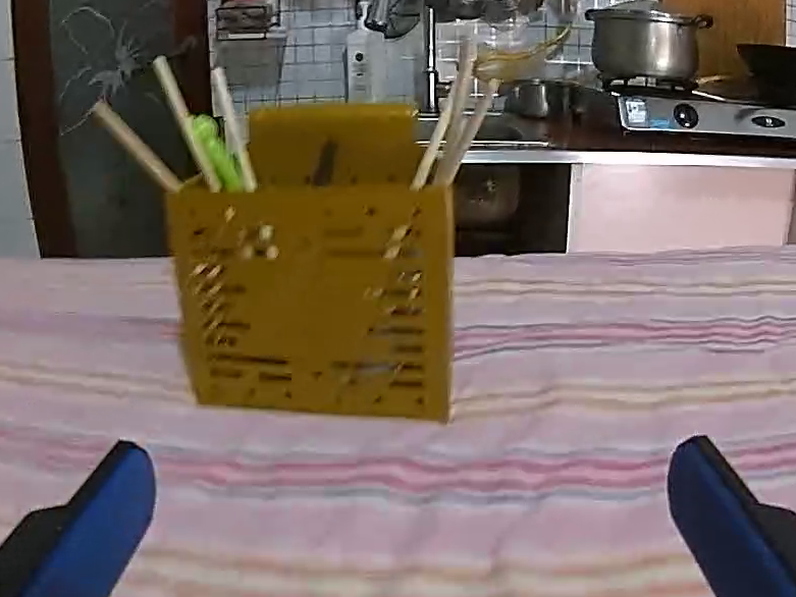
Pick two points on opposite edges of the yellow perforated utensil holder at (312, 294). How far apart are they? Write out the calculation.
Physical size ≈ 14.7 cm
Edge pixels: (179, 298), (451, 303)
Size in the image = √((451 - 179)² + (303 - 298)²) = 272 px
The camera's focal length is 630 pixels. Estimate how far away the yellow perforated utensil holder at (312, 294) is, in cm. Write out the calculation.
Depth = focal length · physical size / size in the image = 630 · 14.7 / 272 = 34.0 cm
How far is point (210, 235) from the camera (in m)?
0.316
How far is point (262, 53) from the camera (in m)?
1.559
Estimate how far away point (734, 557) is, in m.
0.078
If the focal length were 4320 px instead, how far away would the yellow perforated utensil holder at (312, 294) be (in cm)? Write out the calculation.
Depth = focal length · physical size / size in the image = 4320 · 14.7 / 272 = 233.5 cm
